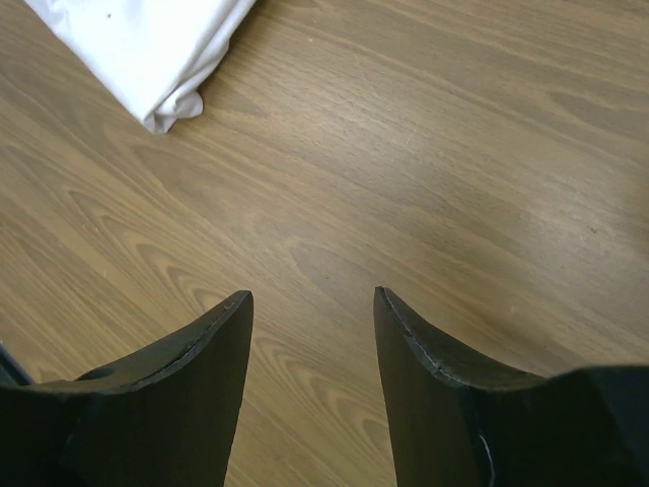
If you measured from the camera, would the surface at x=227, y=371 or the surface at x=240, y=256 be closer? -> the surface at x=227, y=371
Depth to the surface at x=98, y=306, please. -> 33.5 cm
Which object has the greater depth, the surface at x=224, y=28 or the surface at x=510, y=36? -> the surface at x=224, y=28
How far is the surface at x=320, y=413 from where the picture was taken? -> 25.7 cm
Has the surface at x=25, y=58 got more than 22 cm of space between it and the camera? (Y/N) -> Y
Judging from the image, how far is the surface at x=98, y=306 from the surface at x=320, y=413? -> 21.1 cm
